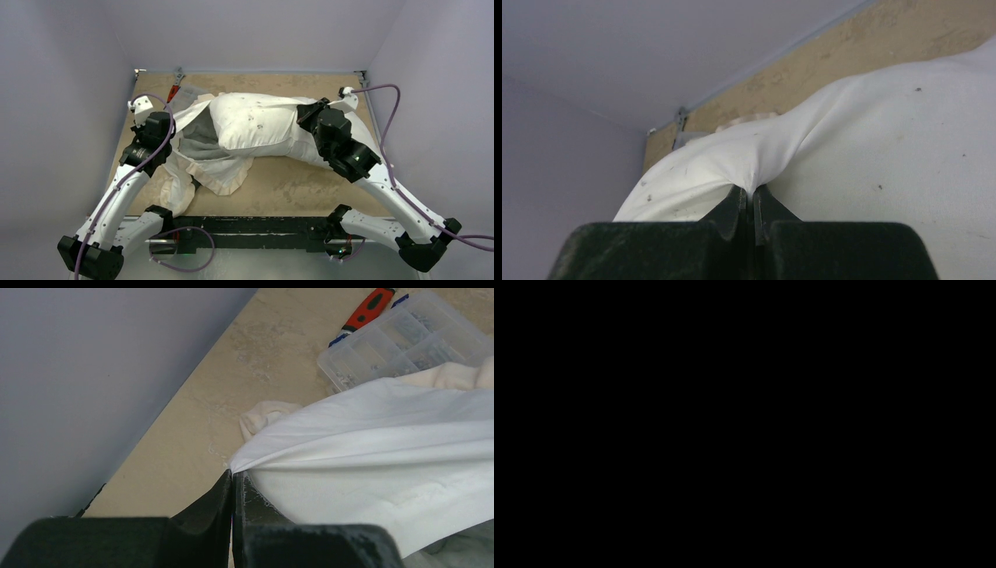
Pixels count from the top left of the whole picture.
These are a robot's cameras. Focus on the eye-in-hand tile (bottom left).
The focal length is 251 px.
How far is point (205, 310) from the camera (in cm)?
40.3
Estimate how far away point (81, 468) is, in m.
0.360
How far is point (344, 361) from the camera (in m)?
0.360
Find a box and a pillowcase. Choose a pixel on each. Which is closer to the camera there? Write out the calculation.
Box: pixel (403, 335), depth ≈ 35.9 cm
Pillowcase: pixel (378, 434), depth ≈ 15.4 cm
Comparison: 15.4 < 35.9
Answer: pillowcase
